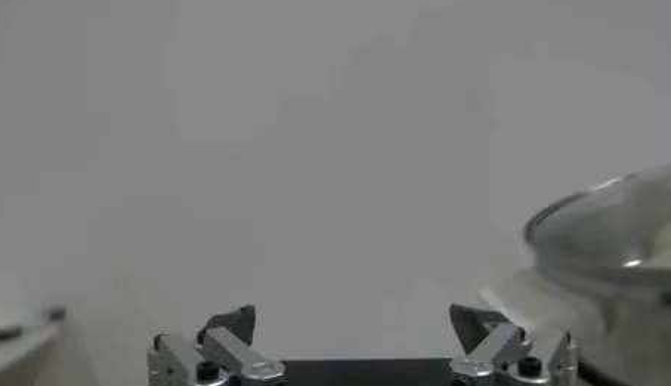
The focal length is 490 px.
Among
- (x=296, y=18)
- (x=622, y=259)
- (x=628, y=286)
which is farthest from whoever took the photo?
(x=296, y=18)

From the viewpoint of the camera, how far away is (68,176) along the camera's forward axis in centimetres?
58.5

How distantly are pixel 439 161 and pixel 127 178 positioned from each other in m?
0.379

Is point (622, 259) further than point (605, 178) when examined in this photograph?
No

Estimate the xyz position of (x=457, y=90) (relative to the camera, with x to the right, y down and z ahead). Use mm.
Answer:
(145, -121, 581)

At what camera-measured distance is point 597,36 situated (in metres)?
0.575

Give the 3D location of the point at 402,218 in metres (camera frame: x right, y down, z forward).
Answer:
(0.081, 0.031, 0.592)

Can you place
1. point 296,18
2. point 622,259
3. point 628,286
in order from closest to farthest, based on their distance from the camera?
point 628,286 < point 622,259 < point 296,18

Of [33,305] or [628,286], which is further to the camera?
[33,305]

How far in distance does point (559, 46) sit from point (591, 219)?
0.275 meters

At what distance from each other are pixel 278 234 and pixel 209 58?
226mm

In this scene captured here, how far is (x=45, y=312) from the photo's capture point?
59.2 centimetres

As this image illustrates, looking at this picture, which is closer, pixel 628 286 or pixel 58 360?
pixel 628 286

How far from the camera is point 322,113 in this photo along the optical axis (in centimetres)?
58.2

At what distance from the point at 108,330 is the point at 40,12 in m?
0.393

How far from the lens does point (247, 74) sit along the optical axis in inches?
22.76

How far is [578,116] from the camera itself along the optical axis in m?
0.584

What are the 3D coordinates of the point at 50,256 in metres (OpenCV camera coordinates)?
(-0.352, 0.078, 0.589)

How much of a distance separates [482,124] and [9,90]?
572mm

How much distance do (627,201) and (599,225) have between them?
0.036m

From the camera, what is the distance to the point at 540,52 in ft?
1.893

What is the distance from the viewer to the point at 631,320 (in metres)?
0.221

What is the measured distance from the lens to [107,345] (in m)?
0.594
